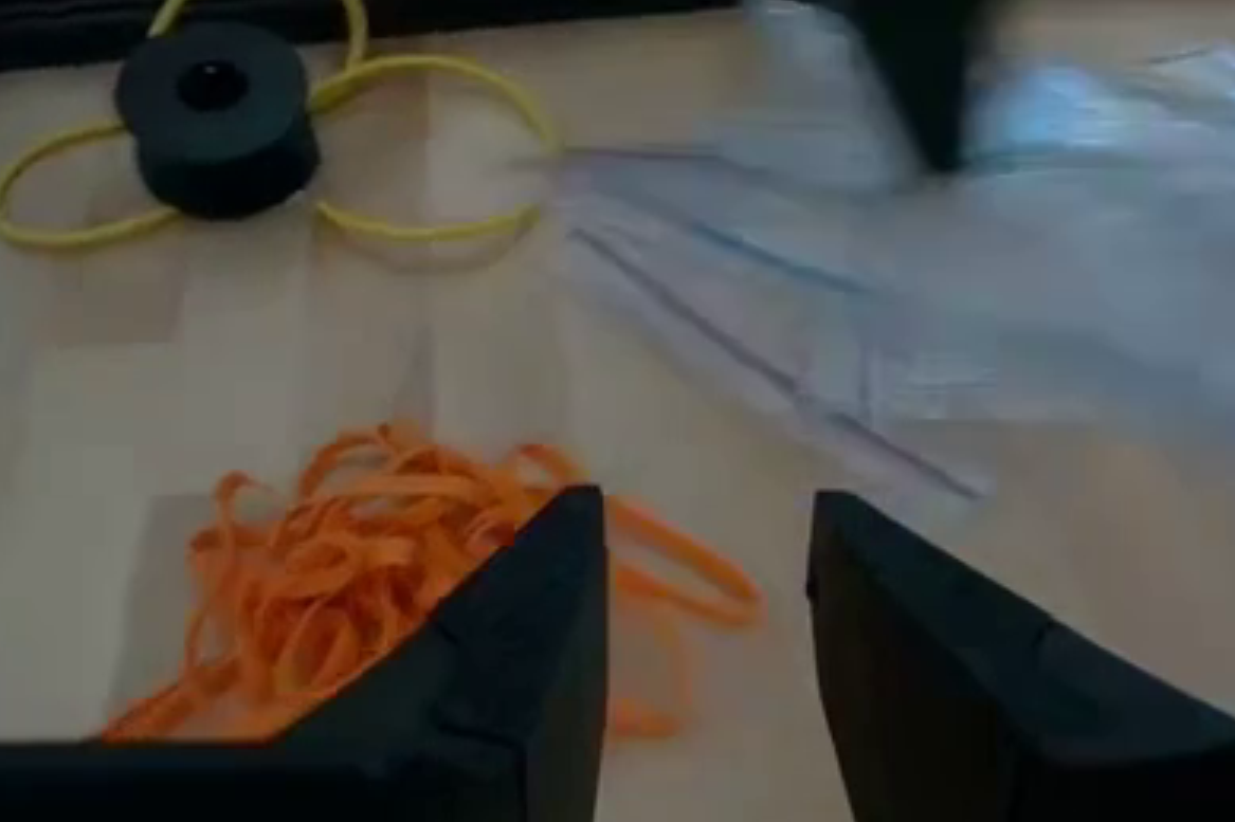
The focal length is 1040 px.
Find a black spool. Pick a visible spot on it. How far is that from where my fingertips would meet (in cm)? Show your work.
Where the fingertips would meet: at (698, 536), depth: about 10.9 cm
Black spool: at (214, 80), depth: about 37.2 cm
Forward = object depth - fingertip depth = 37.2 - 10.9 = 26.3 cm
Right of the fingertips: about -14.9 cm
Down from the fingertips: about -11.9 cm
Distance = sqrt(forward^2 + right^2 + down^2) = sqrt(26.3^2 + (-14.9)^2 + (-11.9)^2) = 32.5 cm
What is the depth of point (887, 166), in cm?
38.5
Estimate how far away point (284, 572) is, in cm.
26.5
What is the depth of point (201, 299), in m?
0.35
